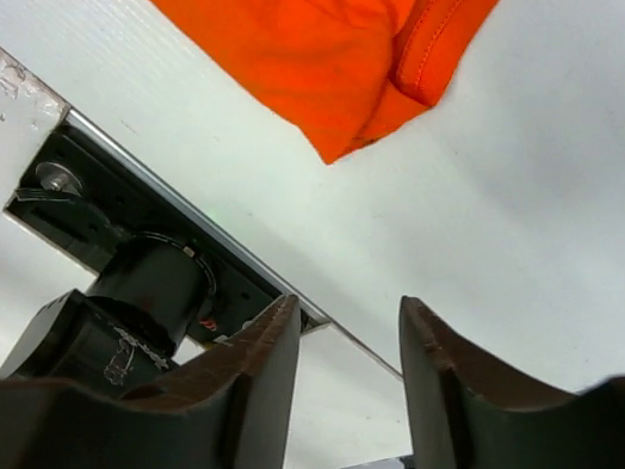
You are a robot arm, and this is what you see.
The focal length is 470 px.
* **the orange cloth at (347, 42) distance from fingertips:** 102 millimeters
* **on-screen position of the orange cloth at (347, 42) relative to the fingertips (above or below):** above
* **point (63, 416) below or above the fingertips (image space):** below
